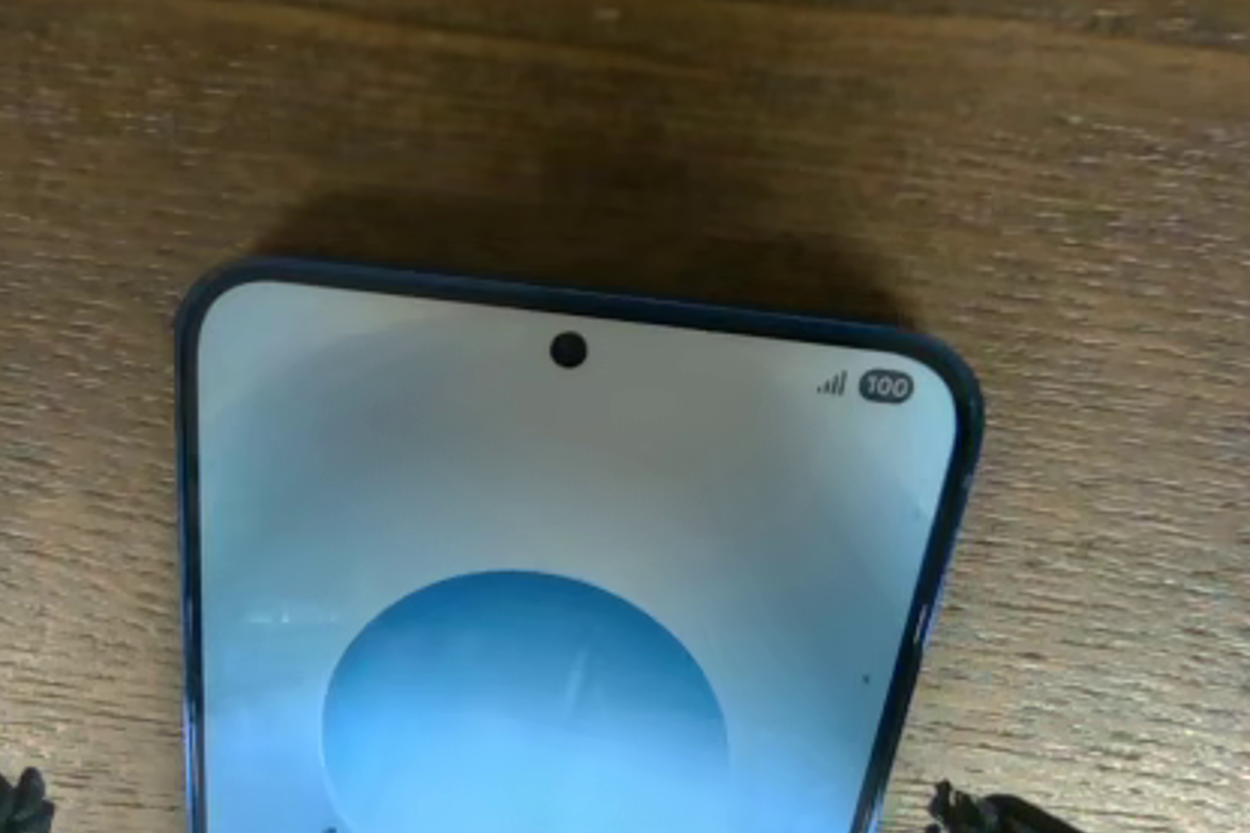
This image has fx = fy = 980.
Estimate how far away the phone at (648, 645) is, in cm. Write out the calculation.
Actual span ~ 7.7 cm
Endpoints: (187, 645), (920, 645)
Span in pixels = 920 - 187 = 733 px
Depth = focal length * actual span / span in pixels = 980 * 7.7 / 733 = 10.3 cm
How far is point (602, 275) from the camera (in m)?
0.10
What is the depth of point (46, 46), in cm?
9.6
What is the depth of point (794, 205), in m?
0.09
